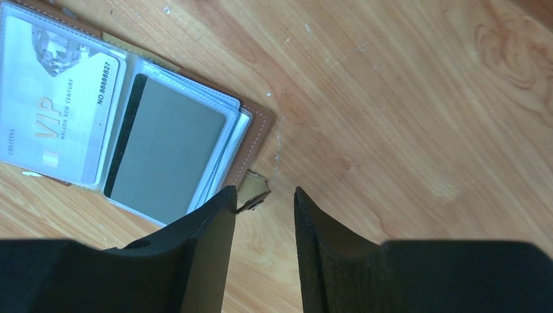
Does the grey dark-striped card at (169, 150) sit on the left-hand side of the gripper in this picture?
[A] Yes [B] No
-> [A] Yes
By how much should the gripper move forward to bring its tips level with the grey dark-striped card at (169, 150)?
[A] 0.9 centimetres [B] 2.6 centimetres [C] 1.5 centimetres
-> [B] 2.6 centimetres
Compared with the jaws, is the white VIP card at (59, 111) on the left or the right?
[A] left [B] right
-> [A] left
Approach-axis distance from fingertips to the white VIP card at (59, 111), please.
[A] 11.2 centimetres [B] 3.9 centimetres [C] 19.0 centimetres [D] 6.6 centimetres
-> [B] 3.9 centimetres
